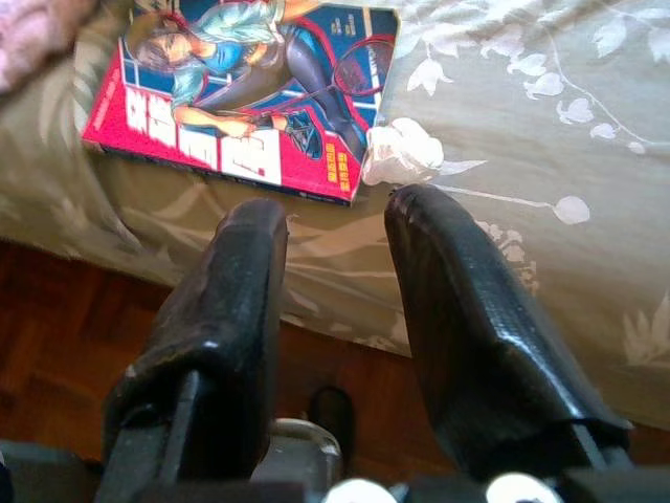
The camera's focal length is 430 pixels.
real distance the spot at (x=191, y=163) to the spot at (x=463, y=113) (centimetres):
20.5
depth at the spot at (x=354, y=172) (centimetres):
29.6
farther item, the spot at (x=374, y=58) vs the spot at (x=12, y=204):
spot at (x=12, y=204)
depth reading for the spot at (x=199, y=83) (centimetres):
32.2
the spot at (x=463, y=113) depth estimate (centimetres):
31.5
